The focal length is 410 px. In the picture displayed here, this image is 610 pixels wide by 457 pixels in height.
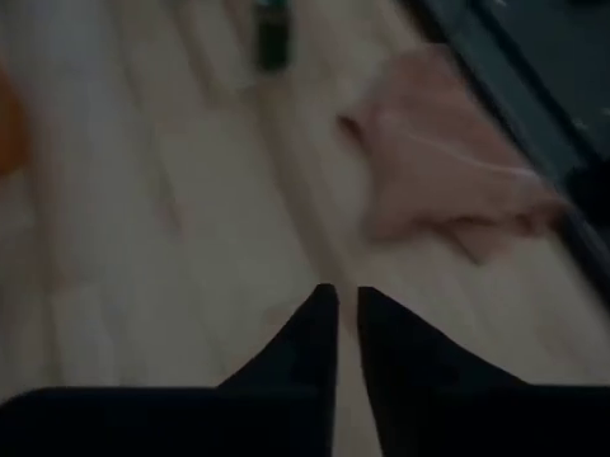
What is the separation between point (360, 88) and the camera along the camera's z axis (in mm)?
523

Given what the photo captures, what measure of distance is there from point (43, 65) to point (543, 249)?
2.044 feet

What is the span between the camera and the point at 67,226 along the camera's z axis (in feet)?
1.389

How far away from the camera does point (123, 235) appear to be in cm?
42.4

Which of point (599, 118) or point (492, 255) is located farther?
point (599, 118)

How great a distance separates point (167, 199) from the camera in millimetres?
443

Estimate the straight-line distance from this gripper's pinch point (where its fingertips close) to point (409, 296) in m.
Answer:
0.328

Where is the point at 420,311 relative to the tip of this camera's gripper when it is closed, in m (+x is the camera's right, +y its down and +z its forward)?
(0.103, 0.065, 0.305)

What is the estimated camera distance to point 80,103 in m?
0.484

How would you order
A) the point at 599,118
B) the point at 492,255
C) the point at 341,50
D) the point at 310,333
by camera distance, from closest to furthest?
1. the point at 310,333
2. the point at 492,255
3. the point at 341,50
4. the point at 599,118

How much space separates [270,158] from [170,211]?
12.4 centimetres

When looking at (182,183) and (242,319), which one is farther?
(182,183)

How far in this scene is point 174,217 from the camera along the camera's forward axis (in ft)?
1.429

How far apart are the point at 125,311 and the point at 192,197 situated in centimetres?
13.4

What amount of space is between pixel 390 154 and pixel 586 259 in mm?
242

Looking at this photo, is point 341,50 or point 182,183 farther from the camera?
point 341,50

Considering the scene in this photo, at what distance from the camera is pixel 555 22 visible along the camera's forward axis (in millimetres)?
1858

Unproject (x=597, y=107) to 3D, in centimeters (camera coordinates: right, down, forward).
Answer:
(120.2, -49.8, 166.2)

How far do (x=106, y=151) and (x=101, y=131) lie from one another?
0.095 feet

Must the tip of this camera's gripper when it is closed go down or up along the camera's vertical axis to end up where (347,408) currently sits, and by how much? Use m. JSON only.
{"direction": "down", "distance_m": 0.145}

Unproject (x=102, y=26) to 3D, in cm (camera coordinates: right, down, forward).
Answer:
(-26.2, -26.1, 53.5)

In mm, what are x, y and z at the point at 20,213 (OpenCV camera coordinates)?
(-291, -15, 425)

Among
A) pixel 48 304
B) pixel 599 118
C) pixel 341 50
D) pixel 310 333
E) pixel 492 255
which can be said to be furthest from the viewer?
pixel 599 118

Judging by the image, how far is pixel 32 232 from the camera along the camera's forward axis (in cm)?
41.8

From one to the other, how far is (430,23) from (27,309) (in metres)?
0.589

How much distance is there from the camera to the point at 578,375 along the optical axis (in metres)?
0.399

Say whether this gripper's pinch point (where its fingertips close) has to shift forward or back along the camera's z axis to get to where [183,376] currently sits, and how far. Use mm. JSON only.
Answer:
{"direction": "forward", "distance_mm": 266}
